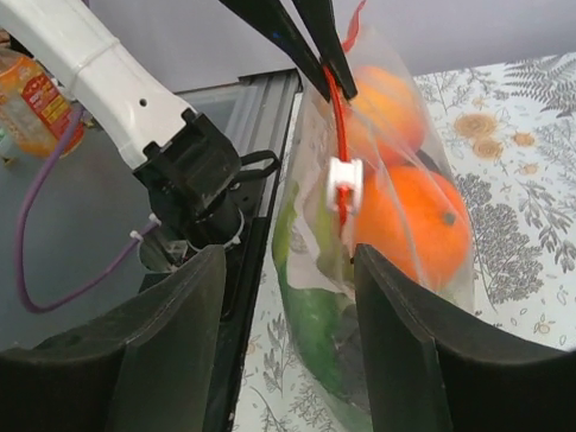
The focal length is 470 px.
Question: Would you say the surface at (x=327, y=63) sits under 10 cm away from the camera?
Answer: Nope.

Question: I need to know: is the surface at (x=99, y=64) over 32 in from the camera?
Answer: Nope.

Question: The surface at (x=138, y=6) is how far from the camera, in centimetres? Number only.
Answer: 65.2

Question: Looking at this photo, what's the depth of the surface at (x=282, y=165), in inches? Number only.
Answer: 22.3

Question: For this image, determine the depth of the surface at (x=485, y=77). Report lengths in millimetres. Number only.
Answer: 575

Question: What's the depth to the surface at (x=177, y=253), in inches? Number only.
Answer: 20.2

